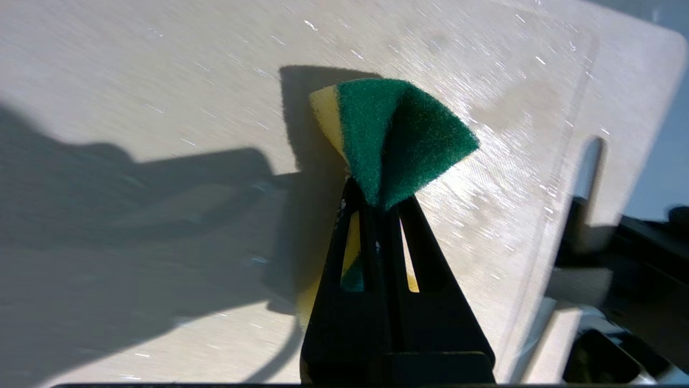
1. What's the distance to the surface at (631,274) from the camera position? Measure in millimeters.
The camera sees the surface at (631,274) at a depth of 185 mm.
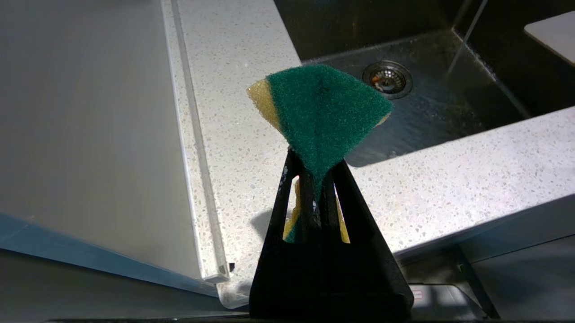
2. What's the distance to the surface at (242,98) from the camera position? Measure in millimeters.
The camera sees the surface at (242,98) at a depth of 390 mm.
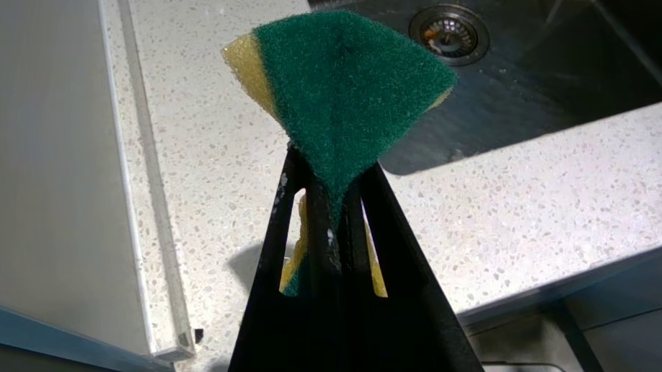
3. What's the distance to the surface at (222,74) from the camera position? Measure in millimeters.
The camera sees the surface at (222,74) at a depth of 375 mm.
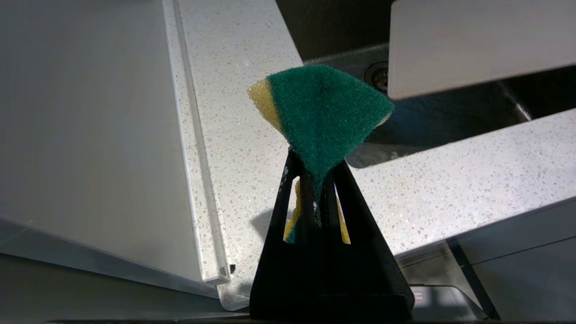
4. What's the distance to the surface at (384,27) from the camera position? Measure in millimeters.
The camera sees the surface at (384,27) at a depth of 691 mm.
